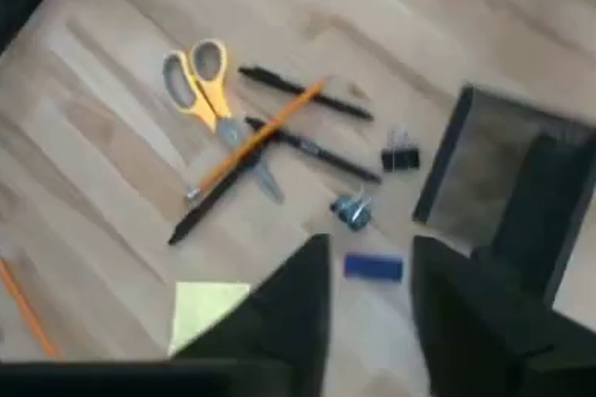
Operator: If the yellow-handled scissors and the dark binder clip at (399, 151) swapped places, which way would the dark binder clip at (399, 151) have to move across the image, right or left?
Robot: Left
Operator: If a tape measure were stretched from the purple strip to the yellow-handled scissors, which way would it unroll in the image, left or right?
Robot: Left
